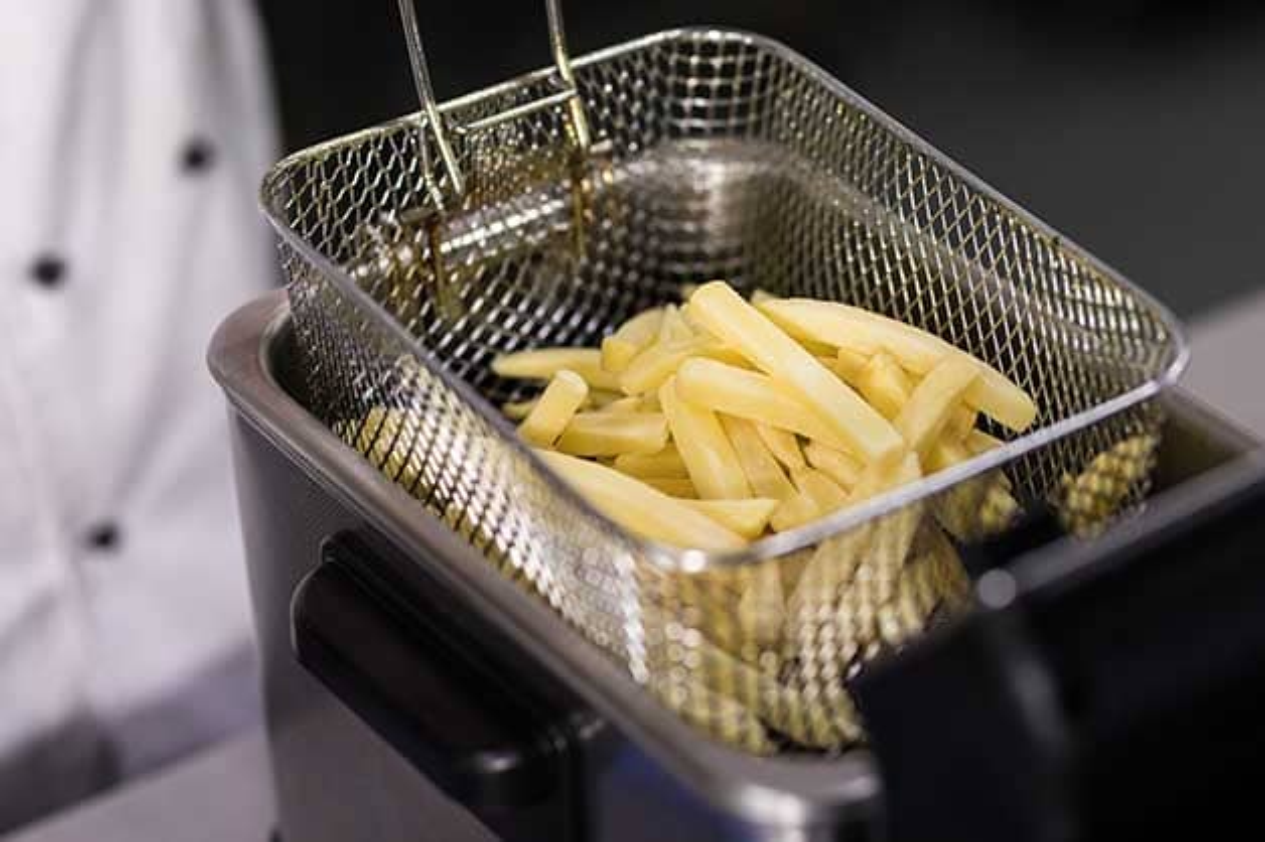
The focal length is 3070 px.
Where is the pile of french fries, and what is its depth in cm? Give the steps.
Location: (766, 470)
Opposite edges: (337, 428), (1098, 524)
Apparent span = √((1098 − 337)² + (524 − 428)²) = 767 px
True span ≈ 19.8 cm
Depth = focal length × true span / apparent span = 3070 × 19.8 / 767 = 79.3 cm
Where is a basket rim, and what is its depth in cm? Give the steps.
Location: (816, 526)
Opposite edges: (260, 204), (1163, 389)
Apparent span = √((1163 − 260)² + (389 − 204)²) = 922 px
True span ≈ 21.1 cm
Depth = focal length × true span / apparent span = 3070 × 21.1 / 922 = 70.3 cm
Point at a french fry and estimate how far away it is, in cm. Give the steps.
Location: (903, 349)
Opposite edges: (766, 301), (1036, 407)
Apparent span = √((1036 − 766)² + (407 − 301)²) = 290 px
True span ≈ 7.8 cm
Depth = focal length × true span / apparent span = 3070 × 7.8 / 290 = 82.6 cm
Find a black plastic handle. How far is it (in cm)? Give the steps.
Location: (424, 685)
Opposite edges: (305, 579), (548, 798)
Apparent span = √((548 − 305)² + (798 − 579)²) = 327 px
True span ≈ 8.1 cm
Depth = focal length × true span / apparent span = 3070 × 8.1 / 327 = 76.0 cm
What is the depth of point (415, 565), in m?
0.772
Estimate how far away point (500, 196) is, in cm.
88.9
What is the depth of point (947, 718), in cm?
66.0
